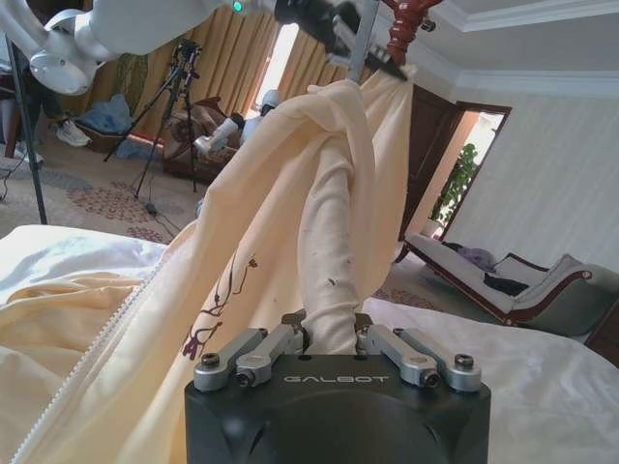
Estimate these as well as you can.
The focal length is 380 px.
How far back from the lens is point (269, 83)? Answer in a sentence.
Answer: I'd say 4.78 meters.
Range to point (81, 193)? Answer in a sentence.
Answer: It's roughly 2.56 meters from the lens.
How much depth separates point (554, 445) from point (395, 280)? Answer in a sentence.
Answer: My estimate is 2.89 meters.
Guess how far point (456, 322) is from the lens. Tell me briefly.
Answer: Depth: 1.13 meters.
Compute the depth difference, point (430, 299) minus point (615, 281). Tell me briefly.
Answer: by 0.93 meters
